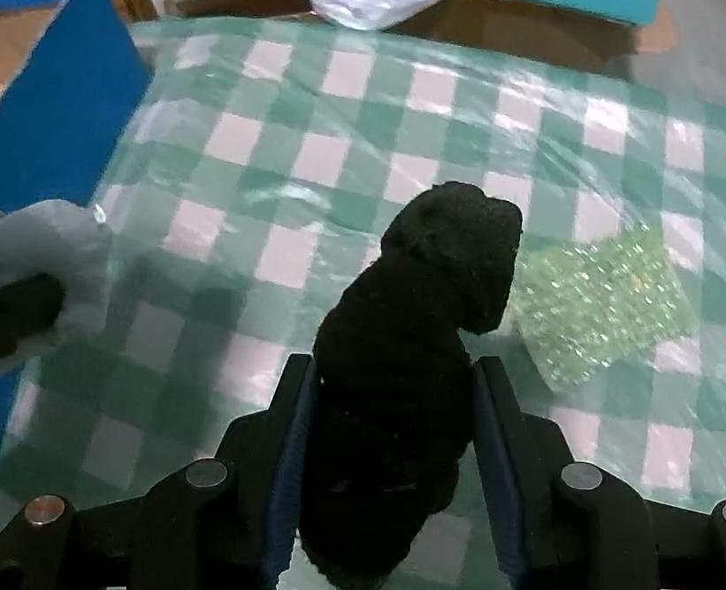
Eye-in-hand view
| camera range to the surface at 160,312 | 300 mm. |
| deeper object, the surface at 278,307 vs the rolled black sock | The surface at 278,307. |
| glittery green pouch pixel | 604,293 |
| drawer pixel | Not found. |
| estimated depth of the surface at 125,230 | 314 mm. |
